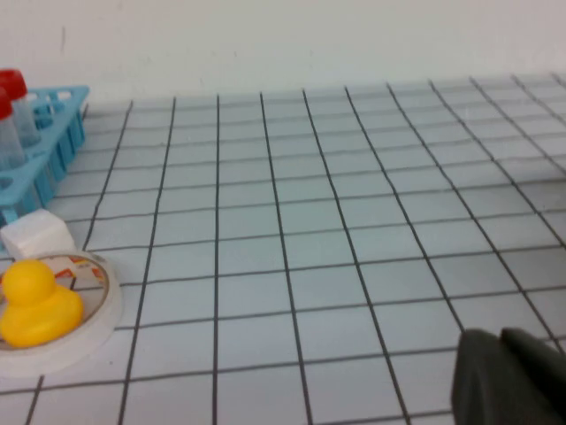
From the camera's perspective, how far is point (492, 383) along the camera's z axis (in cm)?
8.9

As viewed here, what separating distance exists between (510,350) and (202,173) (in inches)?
15.49

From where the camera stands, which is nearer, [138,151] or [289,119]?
[138,151]

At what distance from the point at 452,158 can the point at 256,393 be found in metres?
0.298

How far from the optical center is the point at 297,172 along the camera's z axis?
0.471m

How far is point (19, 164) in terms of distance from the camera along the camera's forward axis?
38.9 cm

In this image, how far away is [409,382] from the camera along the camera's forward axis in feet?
0.957

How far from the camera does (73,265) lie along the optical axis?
0.358m

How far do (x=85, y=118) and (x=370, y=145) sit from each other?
29.8 centimetres

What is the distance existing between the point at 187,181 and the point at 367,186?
15.4 centimetres

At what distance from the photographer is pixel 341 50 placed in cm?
59.3

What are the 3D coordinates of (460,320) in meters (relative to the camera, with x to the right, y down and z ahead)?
(0.112, 0.062, 0.326)

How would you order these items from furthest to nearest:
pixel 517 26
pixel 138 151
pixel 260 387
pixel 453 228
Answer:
1. pixel 517 26
2. pixel 138 151
3. pixel 453 228
4. pixel 260 387

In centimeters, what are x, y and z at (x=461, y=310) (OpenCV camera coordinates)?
(11.5, 5.7, 33.4)

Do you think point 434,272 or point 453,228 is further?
point 453,228

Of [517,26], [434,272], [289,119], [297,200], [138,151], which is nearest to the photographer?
[434,272]

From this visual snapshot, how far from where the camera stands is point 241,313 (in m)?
0.336

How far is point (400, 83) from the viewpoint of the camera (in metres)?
0.620

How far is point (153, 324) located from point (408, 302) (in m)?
0.160

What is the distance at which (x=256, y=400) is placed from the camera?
0.934 feet

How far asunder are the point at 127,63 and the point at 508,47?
42.6 cm

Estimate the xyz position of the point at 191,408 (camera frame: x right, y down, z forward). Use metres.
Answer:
(-0.044, 0.099, 0.282)

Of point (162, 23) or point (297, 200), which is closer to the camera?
point (297, 200)
